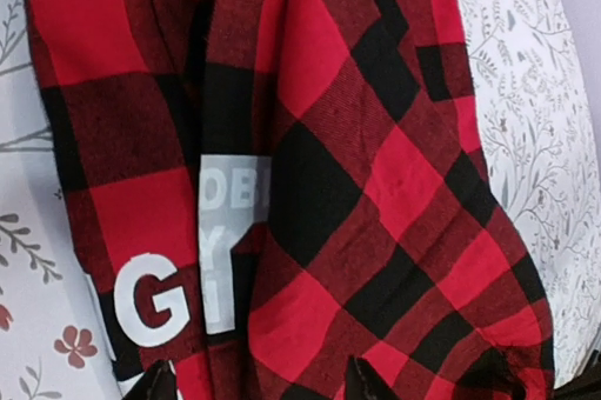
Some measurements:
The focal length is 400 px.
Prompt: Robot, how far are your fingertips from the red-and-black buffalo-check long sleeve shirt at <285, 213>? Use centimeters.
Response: 6.5 centimeters

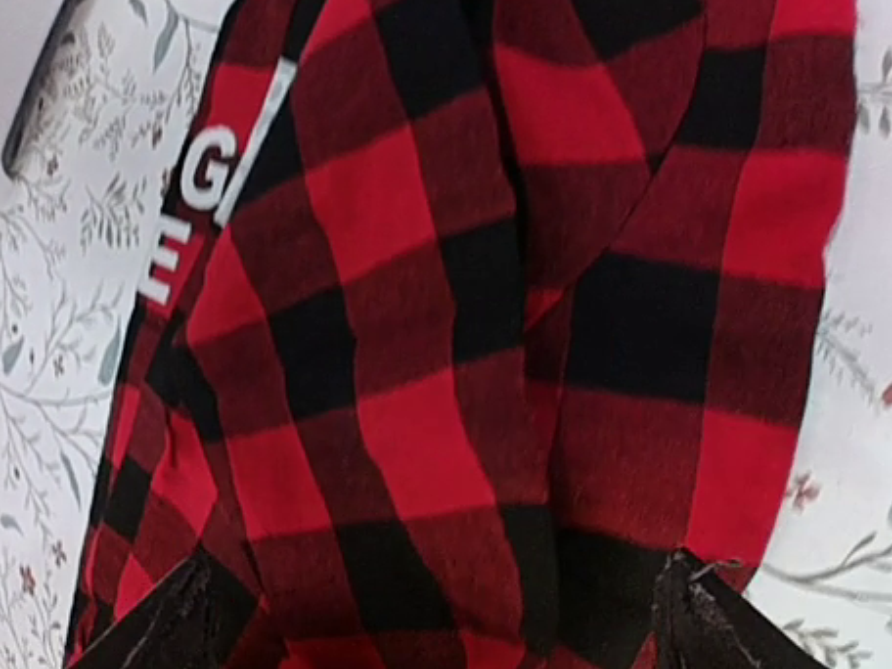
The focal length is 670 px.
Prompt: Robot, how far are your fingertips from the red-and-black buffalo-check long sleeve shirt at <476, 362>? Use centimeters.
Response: 7.4 centimeters

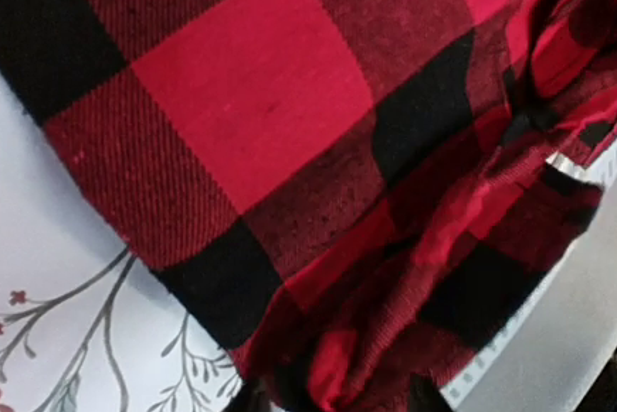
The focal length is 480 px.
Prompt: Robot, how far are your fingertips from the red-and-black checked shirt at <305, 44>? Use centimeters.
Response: 7.4 centimeters

